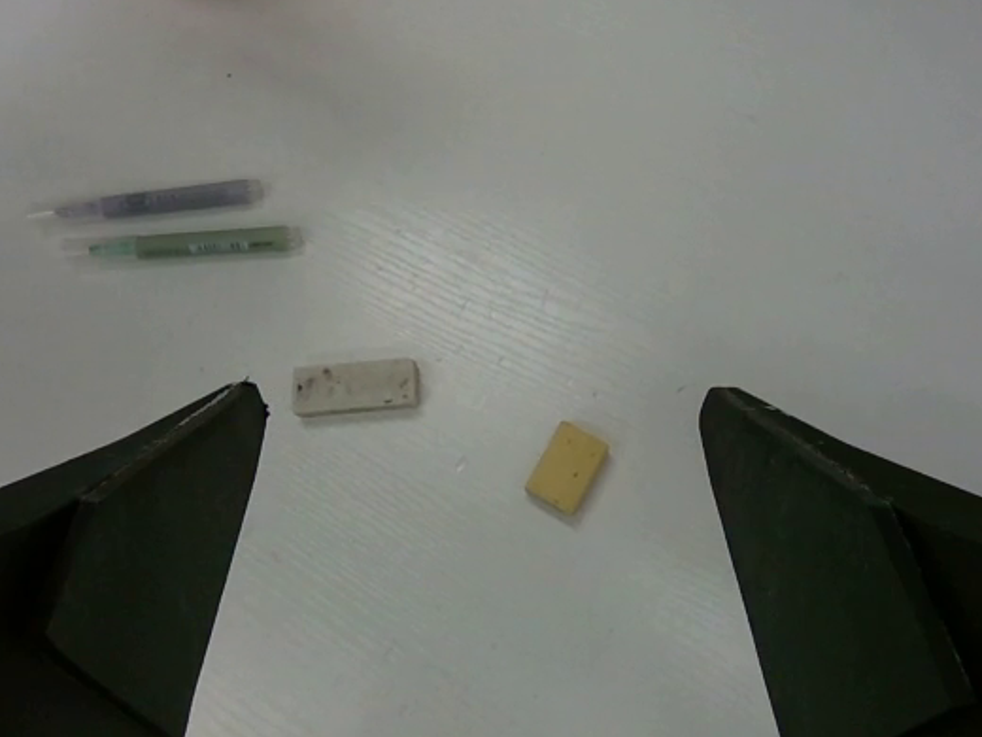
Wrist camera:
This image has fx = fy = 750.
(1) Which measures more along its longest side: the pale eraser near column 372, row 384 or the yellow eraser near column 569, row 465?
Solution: The pale eraser is the larger one.
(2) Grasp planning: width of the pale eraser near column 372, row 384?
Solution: About 20 mm across.
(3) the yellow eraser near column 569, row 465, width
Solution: Probably around 22 mm.
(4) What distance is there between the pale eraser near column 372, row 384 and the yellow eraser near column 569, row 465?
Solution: I'd say 89 mm.
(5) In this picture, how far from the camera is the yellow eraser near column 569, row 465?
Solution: 297 mm from the camera.
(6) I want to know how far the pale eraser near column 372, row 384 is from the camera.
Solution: Roughly 318 mm.
